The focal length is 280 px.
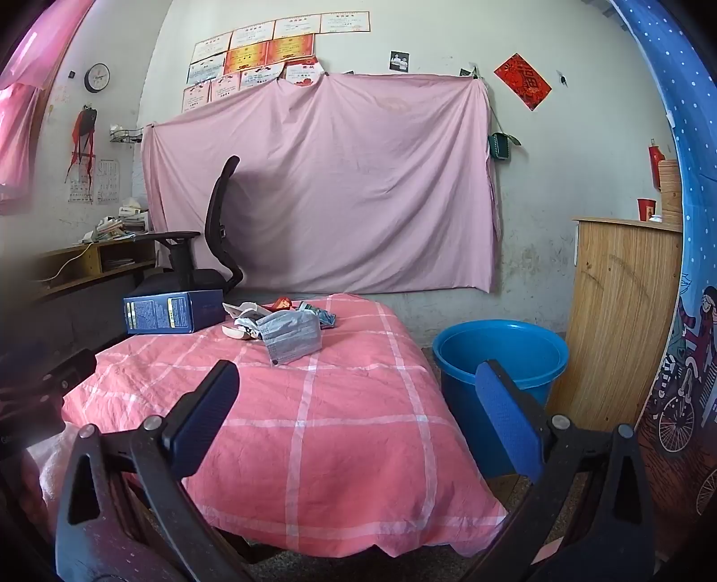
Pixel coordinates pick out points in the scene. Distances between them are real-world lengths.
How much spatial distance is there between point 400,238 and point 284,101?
0.921m

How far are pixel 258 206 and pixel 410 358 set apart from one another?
1178 mm

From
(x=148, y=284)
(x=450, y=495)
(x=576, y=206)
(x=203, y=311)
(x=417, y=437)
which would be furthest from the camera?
(x=576, y=206)

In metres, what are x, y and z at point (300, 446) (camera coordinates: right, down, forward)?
(-0.043, 0.128, 0.189)

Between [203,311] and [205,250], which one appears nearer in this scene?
[203,311]

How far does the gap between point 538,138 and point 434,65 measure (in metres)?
0.715

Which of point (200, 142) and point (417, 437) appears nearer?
point (417, 437)

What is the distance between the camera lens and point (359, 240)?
127.8 cm

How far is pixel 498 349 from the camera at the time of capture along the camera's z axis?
0.553m

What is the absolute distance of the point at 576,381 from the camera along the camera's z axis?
59.8cm

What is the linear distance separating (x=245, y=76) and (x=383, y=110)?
0.826 m

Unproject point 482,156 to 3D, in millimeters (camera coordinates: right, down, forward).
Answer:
(622, -619, 1118)

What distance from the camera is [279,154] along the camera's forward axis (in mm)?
1201

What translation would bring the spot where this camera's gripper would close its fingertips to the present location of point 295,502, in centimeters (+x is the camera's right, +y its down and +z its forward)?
(-4.1, 11.4, 1.3)

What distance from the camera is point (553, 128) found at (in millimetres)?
1124

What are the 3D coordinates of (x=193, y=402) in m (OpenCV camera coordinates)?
(-0.054, 0.040, 0.075)

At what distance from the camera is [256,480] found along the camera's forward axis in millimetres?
156

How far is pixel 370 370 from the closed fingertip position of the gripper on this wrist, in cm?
18.4

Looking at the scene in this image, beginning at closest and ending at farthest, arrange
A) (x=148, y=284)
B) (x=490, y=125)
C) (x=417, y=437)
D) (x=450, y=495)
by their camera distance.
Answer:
(x=450, y=495) < (x=417, y=437) < (x=148, y=284) < (x=490, y=125)

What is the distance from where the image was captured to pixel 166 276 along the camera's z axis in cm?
107.4

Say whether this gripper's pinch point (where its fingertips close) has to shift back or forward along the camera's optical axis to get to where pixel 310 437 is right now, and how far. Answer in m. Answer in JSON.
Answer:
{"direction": "forward", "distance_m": 0.069}

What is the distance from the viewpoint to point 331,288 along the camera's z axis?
4.406ft

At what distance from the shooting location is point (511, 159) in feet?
3.921

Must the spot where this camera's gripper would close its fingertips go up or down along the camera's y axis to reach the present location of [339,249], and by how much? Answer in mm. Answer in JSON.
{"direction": "up", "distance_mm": 207}

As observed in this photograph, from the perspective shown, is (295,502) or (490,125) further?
(490,125)

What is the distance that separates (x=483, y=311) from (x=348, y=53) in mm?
1610

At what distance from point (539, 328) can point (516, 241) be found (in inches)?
39.47
